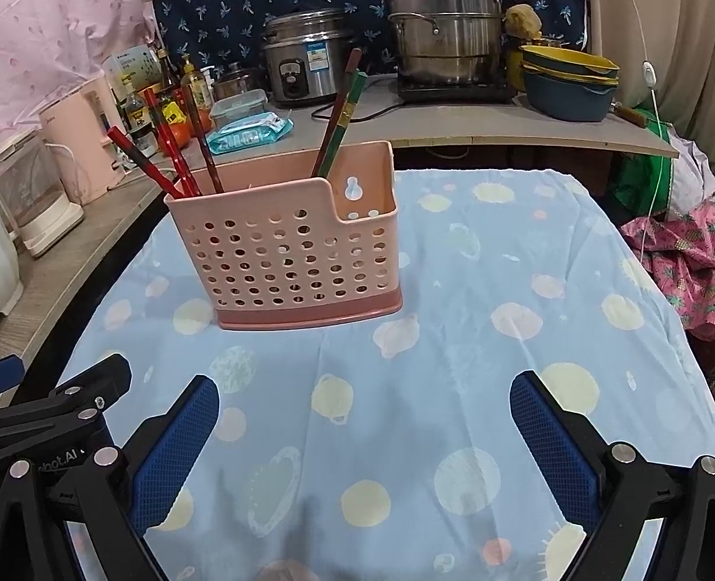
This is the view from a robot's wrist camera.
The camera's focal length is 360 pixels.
**Question:** What depth does the camera see pixel (272, 171) at?
[1] 625 millimetres
[2] 299 millimetres
**Answer:** 2

**Question:** What depth does the camera see pixel (396, 353) at?
[1] 154 millimetres
[2] 582 millimetres
[3] 299 millimetres
**Answer:** 3

**Question:** What depth does the camera see pixel (196, 507) at?
[1] 101 millimetres
[2] 148 millimetres
[3] 218 millimetres
[4] 69 millimetres
**Answer:** 3

**Question:** What depth does the camera see pixel (328, 542) at?
[1] 55 millimetres
[2] 197 millimetres
[3] 105 millimetres
**Answer:** 2

**Question:** What depth does the camera see pixel (554, 529) at?
[1] 819 millimetres
[2] 175 millimetres
[3] 378 millimetres
**Answer:** 2

**Question:** What depth does the camera see pixel (486, 62) at?
[1] 364 millimetres
[2] 677 millimetres
**Answer:** 2

**Question:** How far does the camera sit from pixel (111, 399)?
[1] 200 millimetres
[2] 123 millimetres
**Answer:** 2

